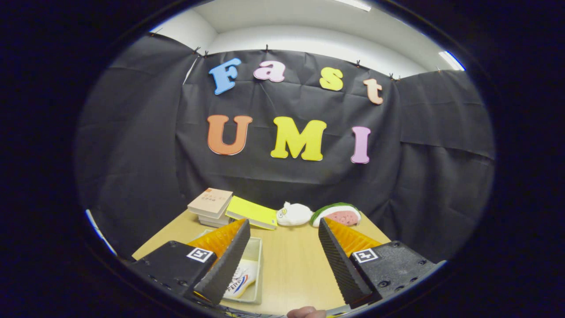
Tell me the distance from the viewpoint to the watermelon-slice toy seen at (338, 214). In centimetres, please.

The depth is 67.1 cm.

Length of the straight line joining the watermelon-slice toy seen at (338, 214) and the yellow book seen at (253, 213)? In centimetres, please.

~43.9 cm

Estimate the camera's range to the point at (273, 139). In centimetres, please.

Looks like 91.3 cm.

